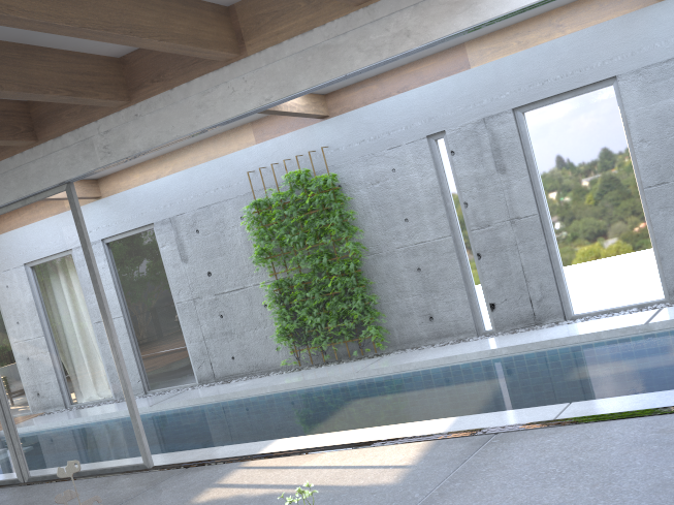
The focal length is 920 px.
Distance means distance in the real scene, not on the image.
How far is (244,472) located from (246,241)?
5.65 m

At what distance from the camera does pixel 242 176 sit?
12.4m

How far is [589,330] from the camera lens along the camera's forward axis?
9.44m

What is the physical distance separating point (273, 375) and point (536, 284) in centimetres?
388

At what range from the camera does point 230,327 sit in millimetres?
12930

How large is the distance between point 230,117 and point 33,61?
1.50 metres

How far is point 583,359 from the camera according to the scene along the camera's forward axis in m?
8.48

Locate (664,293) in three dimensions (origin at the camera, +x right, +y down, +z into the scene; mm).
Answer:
(3524, 448, 9905)

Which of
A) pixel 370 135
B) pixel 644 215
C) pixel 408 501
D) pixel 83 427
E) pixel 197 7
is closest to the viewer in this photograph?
pixel 408 501

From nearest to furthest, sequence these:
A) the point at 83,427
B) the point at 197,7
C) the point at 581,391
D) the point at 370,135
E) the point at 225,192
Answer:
the point at 197,7, the point at 581,391, the point at 83,427, the point at 370,135, the point at 225,192

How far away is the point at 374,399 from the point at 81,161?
12.1ft

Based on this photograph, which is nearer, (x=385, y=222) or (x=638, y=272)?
(x=638, y=272)

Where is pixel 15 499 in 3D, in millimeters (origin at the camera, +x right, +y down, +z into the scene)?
(-3074, 2360, 8605)

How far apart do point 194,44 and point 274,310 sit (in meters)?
6.24

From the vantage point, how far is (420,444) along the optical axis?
6695 millimetres

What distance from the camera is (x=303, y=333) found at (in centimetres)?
1210

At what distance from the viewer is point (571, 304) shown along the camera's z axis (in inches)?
412

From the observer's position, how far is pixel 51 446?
9.04 metres

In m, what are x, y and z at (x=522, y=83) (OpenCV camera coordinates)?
(2.06, -1.87, 10.31)

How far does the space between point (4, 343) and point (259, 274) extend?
413cm

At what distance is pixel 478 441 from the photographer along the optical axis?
20.9 feet

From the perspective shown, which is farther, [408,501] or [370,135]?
[370,135]

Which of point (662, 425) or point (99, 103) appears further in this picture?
point (99, 103)
